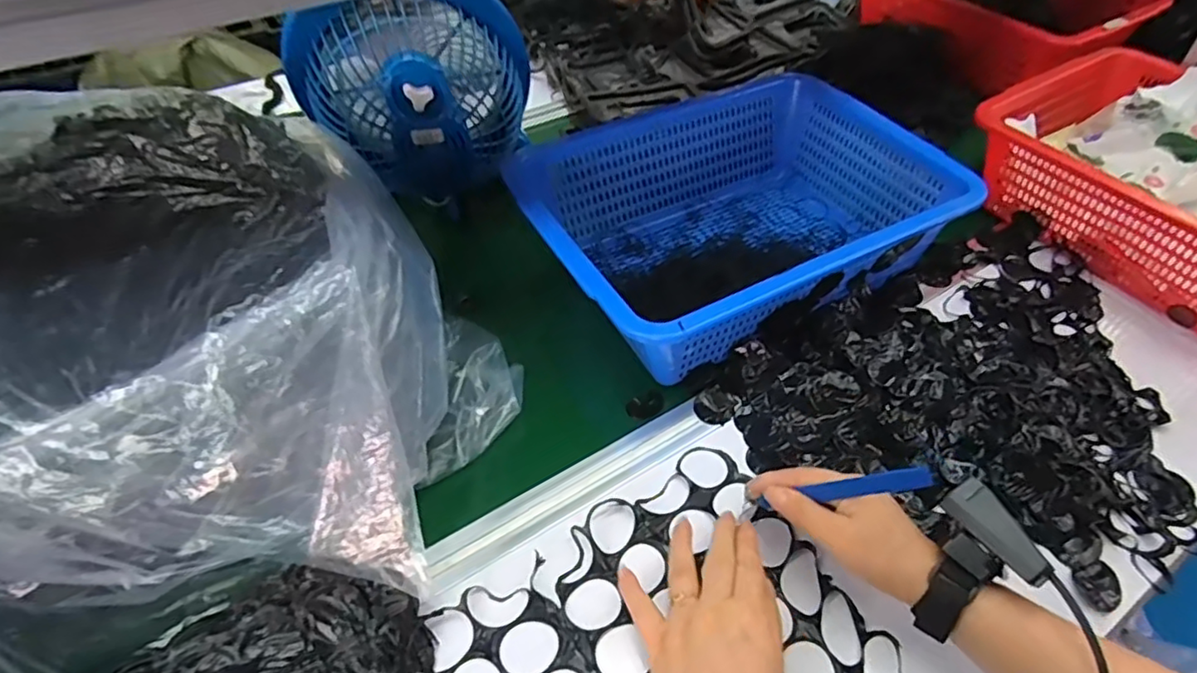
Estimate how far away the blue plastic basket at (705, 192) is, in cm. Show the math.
Edges: (506, 164), (985, 195)
Real size: about 49.6 cm
Size in the image = sqrt((985 - 506)^2 + (195 - 164)^2) = 480 px
Focal length: about 620 px
Depth = focal length * real size / size in the image = 620 * 49.6 / 480 = 64.1 cm
